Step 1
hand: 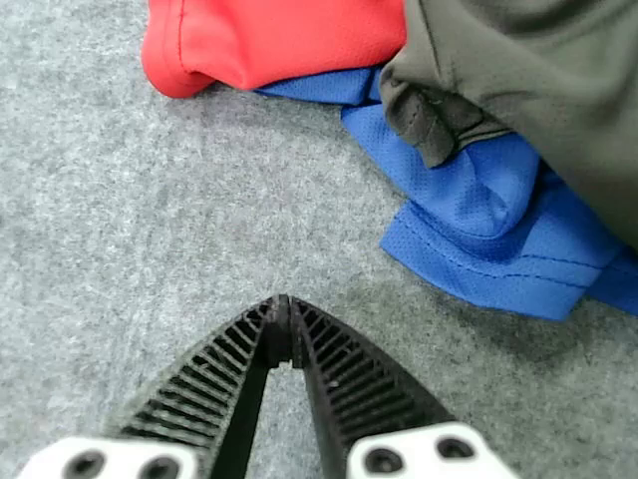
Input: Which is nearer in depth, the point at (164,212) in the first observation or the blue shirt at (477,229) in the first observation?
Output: blue shirt at (477,229) in the first observation
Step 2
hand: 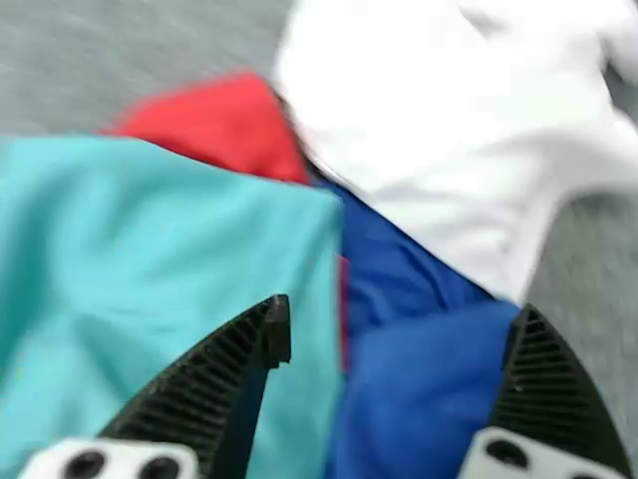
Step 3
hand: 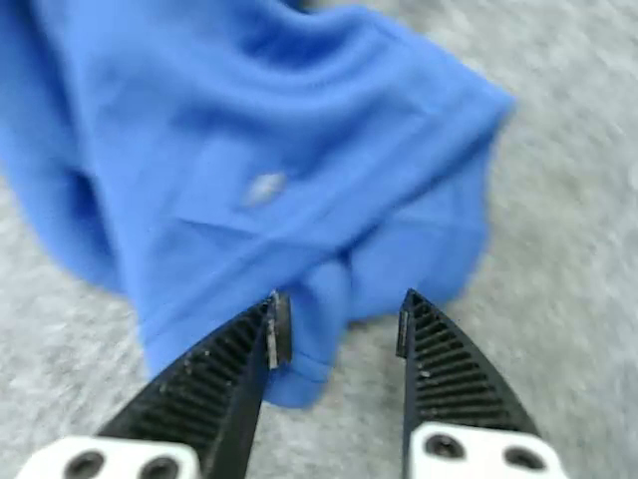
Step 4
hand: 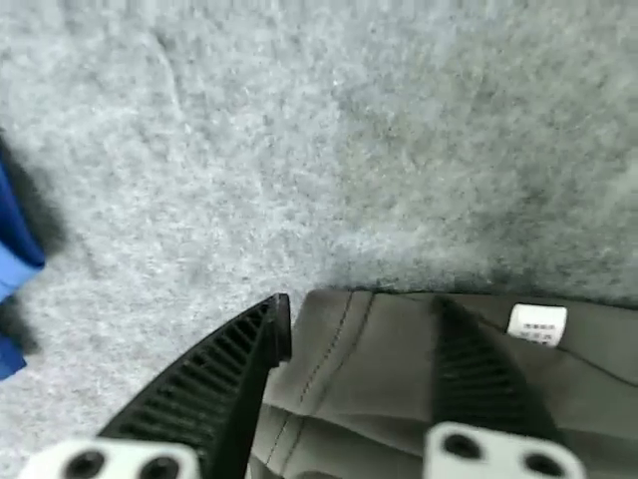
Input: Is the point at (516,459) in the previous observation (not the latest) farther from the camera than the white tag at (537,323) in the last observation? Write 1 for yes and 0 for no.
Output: 0
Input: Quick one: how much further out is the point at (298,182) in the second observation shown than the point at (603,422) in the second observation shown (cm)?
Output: 14.4
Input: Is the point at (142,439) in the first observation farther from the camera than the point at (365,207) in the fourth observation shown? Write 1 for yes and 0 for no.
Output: 0
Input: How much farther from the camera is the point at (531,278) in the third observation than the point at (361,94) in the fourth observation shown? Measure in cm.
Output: 2.7
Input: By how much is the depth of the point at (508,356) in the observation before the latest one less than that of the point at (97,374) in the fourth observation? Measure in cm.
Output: 2.8
